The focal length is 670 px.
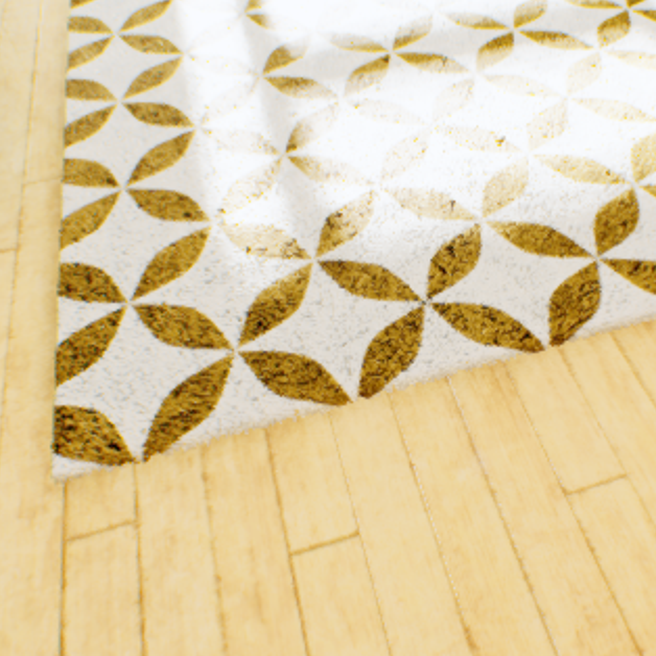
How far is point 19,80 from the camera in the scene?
319 centimetres

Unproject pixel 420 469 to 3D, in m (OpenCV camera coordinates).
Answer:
(0.25, 0.37, 1.70)

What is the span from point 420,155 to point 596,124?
27.4 inches

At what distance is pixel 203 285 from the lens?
2.19 m

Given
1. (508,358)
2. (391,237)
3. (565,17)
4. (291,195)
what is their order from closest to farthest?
(508,358) → (391,237) → (291,195) → (565,17)

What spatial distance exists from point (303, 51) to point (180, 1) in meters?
0.86

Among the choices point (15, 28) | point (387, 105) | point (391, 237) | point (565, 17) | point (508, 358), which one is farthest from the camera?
point (15, 28)

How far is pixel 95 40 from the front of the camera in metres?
3.29

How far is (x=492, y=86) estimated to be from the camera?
270cm

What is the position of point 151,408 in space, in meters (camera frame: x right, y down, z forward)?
(-0.46, 0.22, 1.91)

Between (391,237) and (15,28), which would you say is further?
(15,28)

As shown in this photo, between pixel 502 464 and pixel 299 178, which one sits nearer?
pixel 502 464

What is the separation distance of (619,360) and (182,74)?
2.21m

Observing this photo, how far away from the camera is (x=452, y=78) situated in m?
2.77

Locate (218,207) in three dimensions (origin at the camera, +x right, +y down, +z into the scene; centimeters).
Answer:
(-35, -41, 241)

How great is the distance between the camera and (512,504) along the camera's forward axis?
5.25 ft

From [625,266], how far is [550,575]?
1.01 meters

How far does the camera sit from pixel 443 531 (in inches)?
62.6

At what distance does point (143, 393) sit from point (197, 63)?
1.74 meters

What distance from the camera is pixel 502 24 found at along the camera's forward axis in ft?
9.83

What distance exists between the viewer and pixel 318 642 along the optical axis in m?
1.49

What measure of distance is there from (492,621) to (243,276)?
50.3 inches

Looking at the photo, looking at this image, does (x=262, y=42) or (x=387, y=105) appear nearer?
(x=387, y=105)
